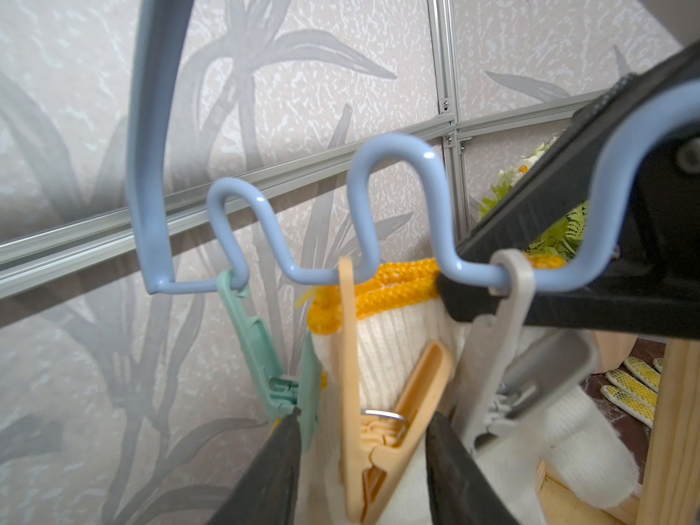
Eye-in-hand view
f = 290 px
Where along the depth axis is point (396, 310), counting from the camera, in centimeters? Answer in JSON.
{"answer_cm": 9.2}
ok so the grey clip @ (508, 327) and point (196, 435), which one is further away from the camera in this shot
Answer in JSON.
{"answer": "point (196, 435)"}
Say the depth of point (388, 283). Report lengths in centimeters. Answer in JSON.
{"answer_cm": 9.3}
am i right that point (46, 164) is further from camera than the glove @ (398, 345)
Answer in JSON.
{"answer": true}
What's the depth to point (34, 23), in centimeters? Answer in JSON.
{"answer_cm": 21.7}
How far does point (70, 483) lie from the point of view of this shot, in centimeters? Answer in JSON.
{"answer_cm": 25.2}
